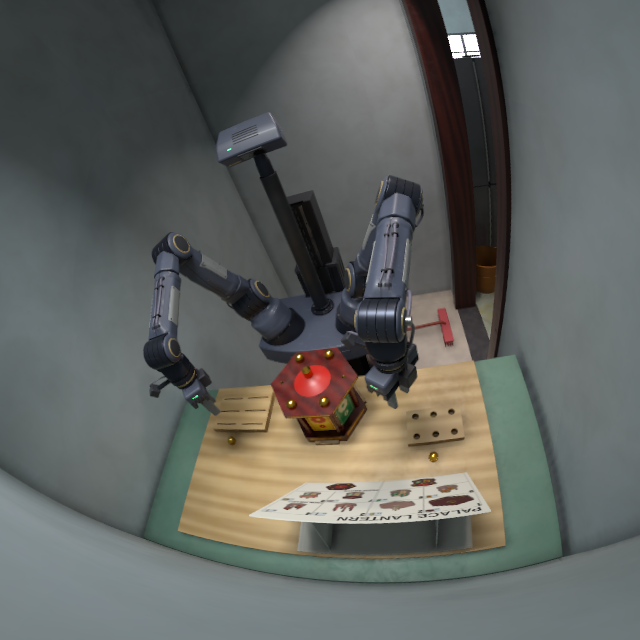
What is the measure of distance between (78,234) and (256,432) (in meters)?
0.85

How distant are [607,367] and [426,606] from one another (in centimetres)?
48.4

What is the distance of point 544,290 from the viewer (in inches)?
24.38

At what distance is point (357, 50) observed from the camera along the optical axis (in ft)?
3.89

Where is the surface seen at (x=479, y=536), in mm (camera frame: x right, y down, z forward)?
(363, 492, 533)

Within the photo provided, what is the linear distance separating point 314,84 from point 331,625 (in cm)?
186.6

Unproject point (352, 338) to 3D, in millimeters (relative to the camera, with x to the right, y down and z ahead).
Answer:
(61, 34, 584)

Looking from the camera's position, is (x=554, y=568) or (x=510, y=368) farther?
(x=510, y=368)

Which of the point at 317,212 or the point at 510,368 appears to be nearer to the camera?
the point at 510,368

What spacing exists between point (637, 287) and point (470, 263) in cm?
161.5

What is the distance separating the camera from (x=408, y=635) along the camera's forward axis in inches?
3.06

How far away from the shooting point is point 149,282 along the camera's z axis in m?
1.06

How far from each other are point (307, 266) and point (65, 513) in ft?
3.06

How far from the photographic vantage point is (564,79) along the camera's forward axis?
0.938ft

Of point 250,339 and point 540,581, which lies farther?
point 250,339

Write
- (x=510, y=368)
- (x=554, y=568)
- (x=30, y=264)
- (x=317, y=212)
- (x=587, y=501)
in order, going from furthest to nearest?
1. (x=317, y=212)
2. (x=510, y=368)
3. (x=30, y=264)
4. (x=587, y=501)
5. (x=554, y=568)

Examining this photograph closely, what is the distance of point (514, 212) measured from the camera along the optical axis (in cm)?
70.8

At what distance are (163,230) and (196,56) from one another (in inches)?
43.01

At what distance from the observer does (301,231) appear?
3.446 ft

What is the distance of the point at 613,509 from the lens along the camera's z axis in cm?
30.1

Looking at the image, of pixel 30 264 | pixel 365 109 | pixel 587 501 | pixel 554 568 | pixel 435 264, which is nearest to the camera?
pixel 554 568

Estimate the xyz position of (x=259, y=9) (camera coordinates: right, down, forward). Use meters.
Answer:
(-0.311, -1.597, 1.035)

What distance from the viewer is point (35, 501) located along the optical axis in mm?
237
